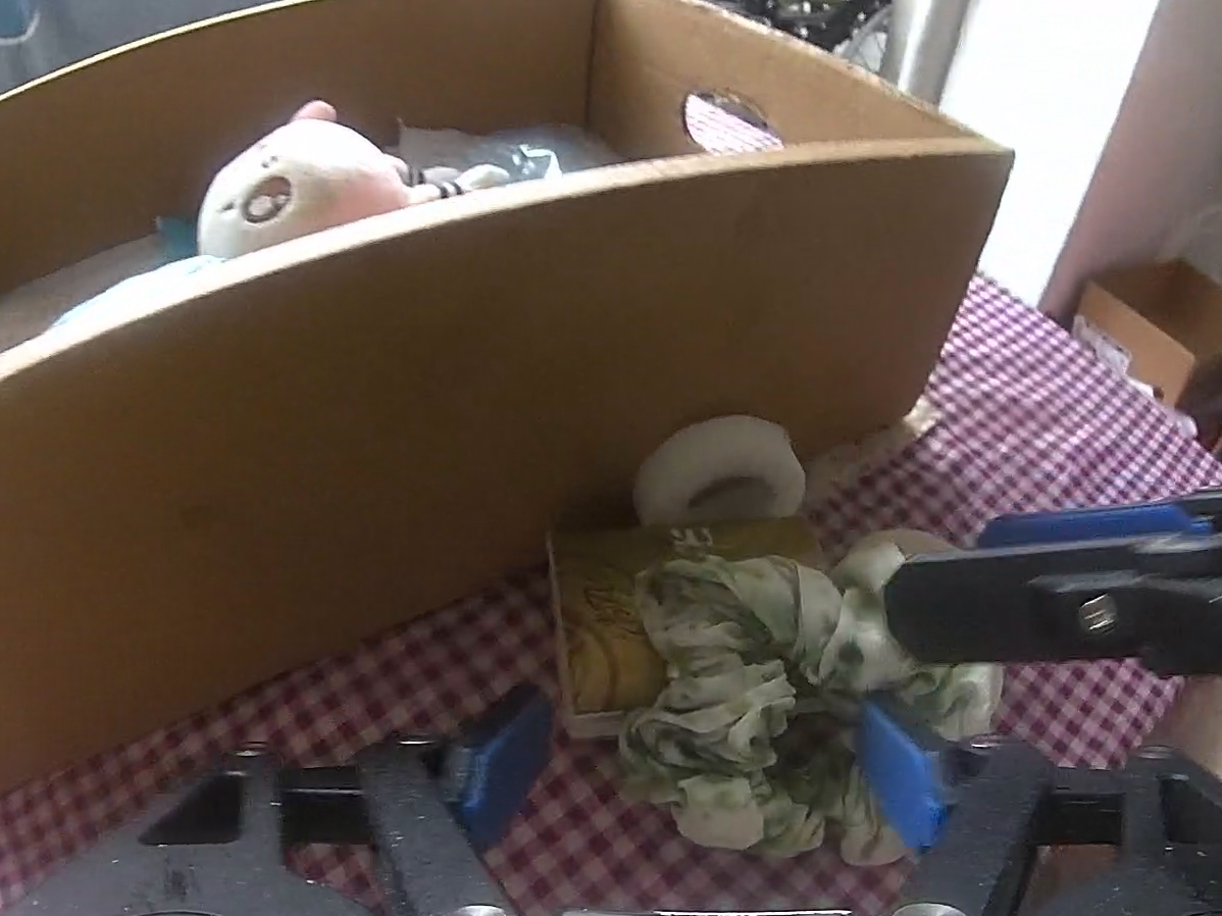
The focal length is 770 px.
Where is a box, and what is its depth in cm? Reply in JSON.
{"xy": [132, 521], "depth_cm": 11.9}
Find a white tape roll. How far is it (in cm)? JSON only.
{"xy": [732, 466], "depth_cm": 20.5}
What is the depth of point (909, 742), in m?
0.11
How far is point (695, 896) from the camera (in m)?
0.17
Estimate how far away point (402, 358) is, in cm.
13.5
